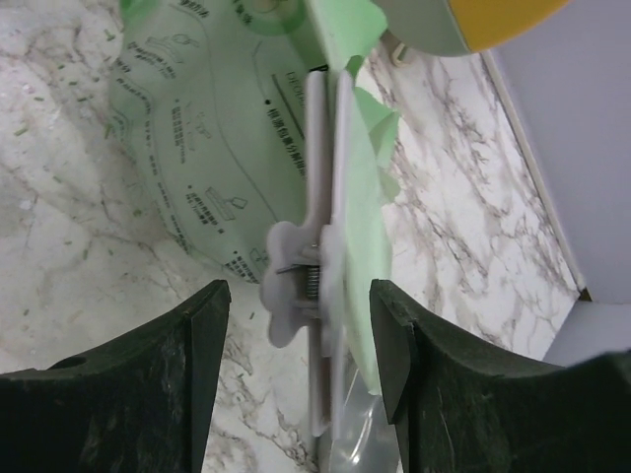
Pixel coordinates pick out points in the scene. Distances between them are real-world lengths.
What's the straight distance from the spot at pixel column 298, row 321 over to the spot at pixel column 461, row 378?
9.7cm.
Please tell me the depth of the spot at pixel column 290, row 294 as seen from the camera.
14.7cm.
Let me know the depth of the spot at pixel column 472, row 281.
48.3cm.
